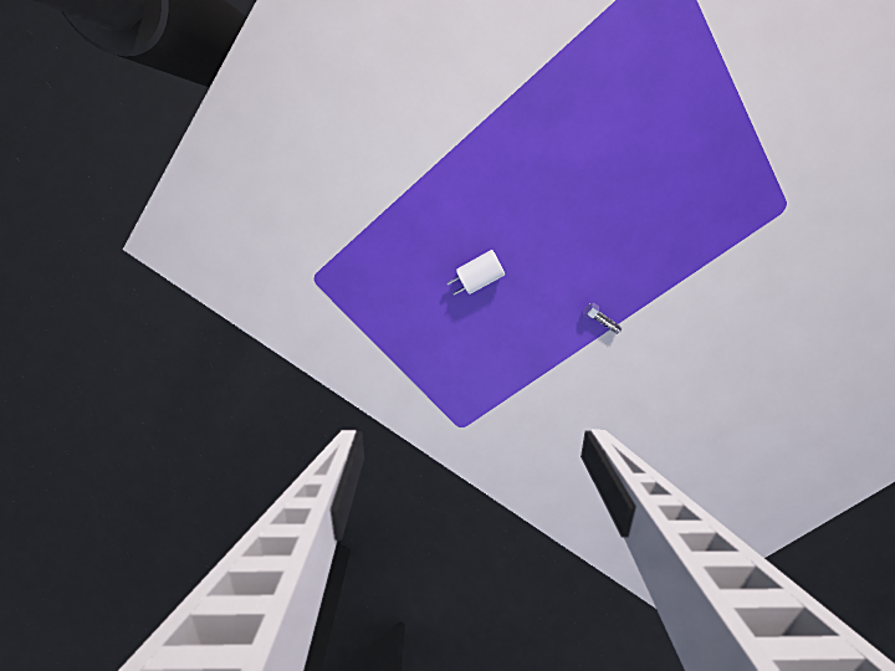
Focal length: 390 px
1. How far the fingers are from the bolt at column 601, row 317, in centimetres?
~34.5 cm
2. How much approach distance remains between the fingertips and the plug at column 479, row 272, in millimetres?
~282 mm
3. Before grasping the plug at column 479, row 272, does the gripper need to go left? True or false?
false
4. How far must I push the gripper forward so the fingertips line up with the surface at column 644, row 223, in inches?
~12.1 in
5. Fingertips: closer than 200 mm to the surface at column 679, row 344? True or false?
false
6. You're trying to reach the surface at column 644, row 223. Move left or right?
right
